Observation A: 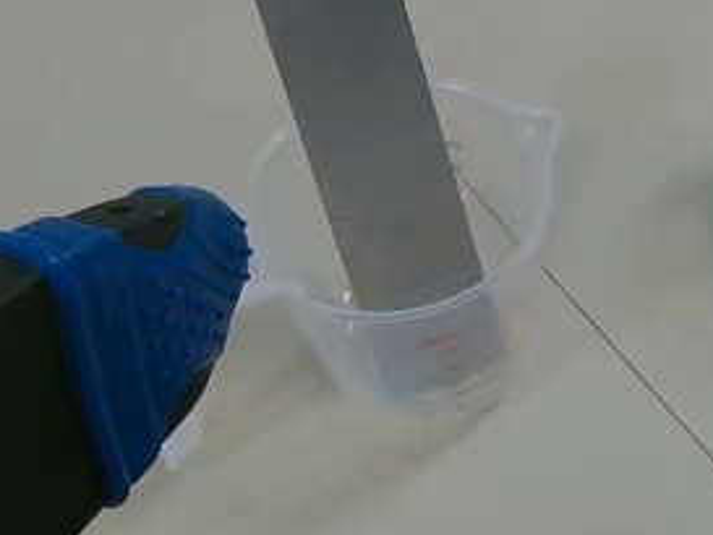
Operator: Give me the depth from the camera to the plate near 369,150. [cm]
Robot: 33.4 cm
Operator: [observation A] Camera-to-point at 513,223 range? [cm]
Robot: 40.3 cm
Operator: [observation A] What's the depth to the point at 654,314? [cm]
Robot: 37.1 cm
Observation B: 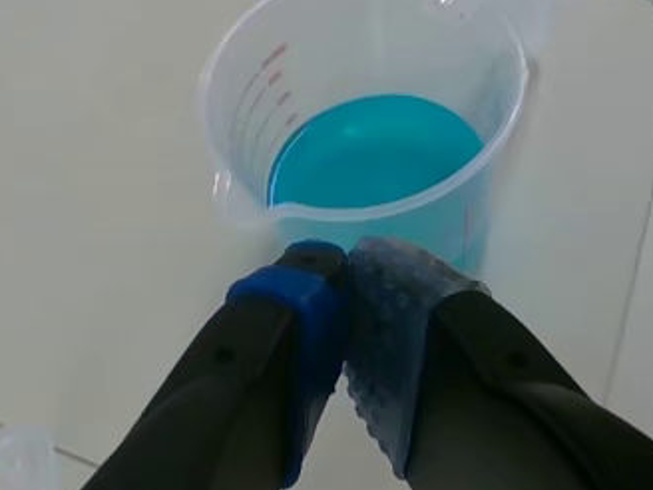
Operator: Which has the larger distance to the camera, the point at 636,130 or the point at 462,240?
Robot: the point at 636,130
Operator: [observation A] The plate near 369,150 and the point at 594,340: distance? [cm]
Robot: 11.0 cm
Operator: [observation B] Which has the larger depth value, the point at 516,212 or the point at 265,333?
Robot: the point at 516,212
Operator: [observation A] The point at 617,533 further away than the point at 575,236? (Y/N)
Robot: N
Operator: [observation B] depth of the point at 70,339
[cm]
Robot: 29.8 cm
